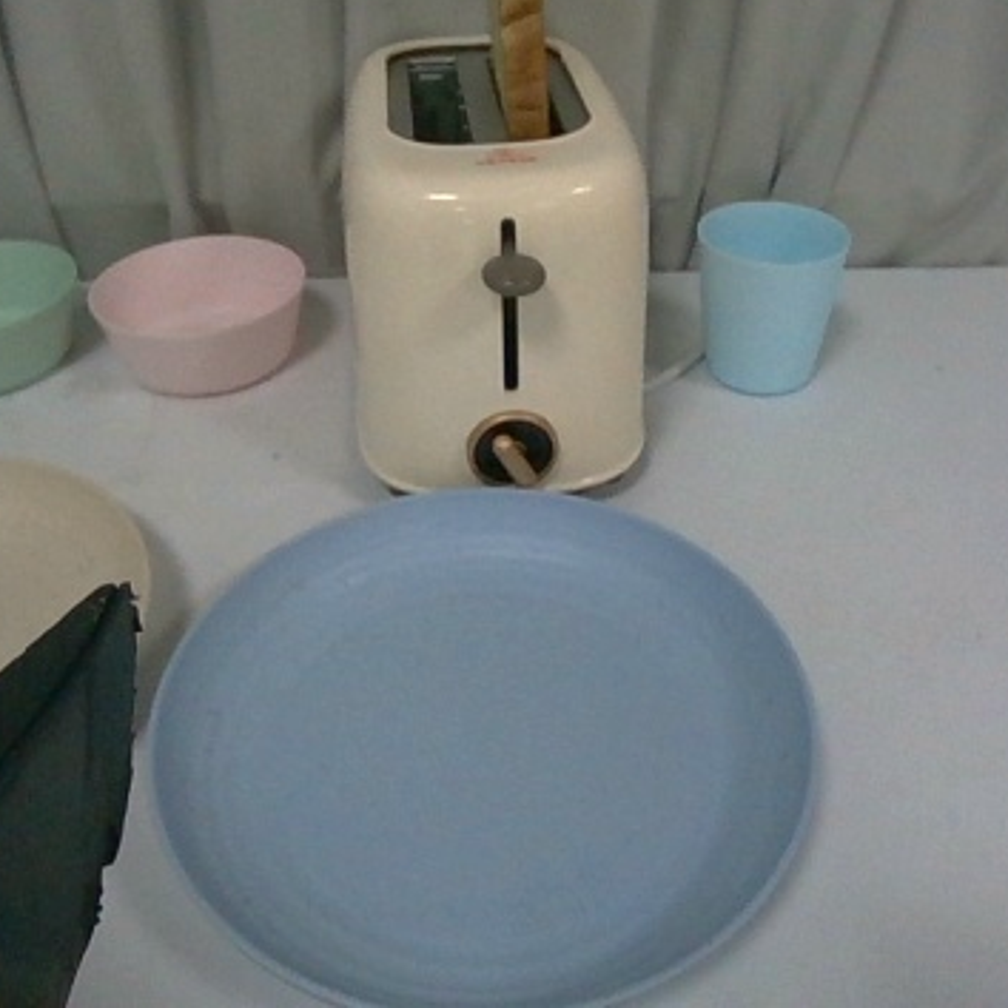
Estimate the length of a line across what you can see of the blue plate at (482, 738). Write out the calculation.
True span ≈ 22.7 cm
Opposite edges: (152, 750), (815, 750)
Span in the image = 815 - 152 = 663 px
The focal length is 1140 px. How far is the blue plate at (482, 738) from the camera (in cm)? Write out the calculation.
Depth = focal length · true span / span in the image = 1140 · 22.7 / 663 = 39.0 cm
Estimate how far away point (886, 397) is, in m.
0.606
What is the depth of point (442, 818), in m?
0.382
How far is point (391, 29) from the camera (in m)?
0.625
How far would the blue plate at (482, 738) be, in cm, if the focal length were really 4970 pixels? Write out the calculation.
Depth = focal length · true span / span in the image = 4970 · 22.7 / 663 = 170.2 cm
